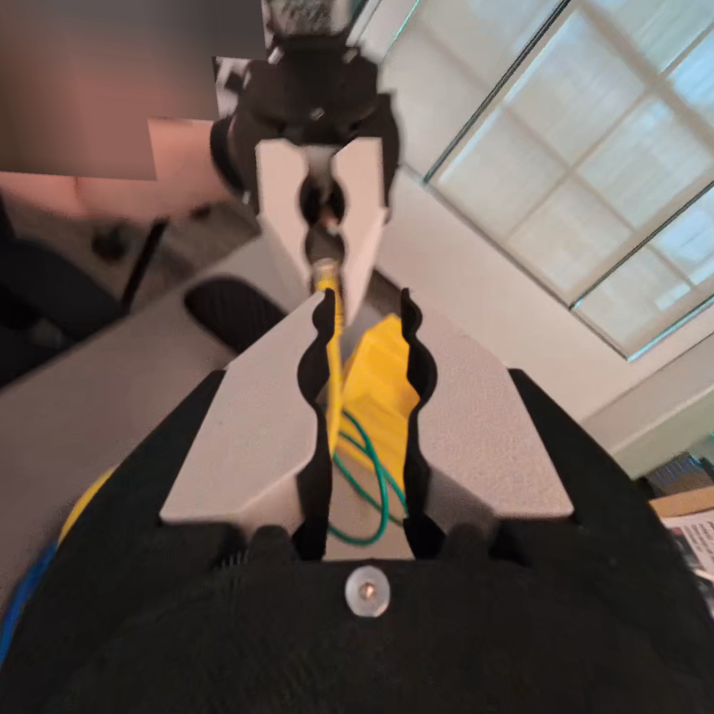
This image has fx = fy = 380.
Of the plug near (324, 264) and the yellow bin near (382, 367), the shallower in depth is the plug.
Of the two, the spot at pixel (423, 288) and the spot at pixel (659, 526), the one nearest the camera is the spot at pixel (659, 526).
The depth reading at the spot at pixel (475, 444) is 7.7 cm.
